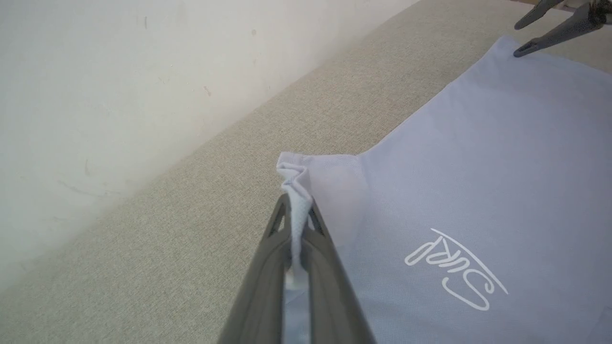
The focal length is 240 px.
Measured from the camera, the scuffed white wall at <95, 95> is thirty-one centimetres away.
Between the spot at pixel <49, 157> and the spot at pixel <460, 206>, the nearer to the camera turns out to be the spot at pixel <460, 206>.
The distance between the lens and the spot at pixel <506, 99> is twenty-seven centimetres.
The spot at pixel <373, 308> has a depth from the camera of seventeen centimetres.
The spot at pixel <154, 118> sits thirty-seven centimetres from the camera.
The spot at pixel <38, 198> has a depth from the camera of thirty-three centimetres.
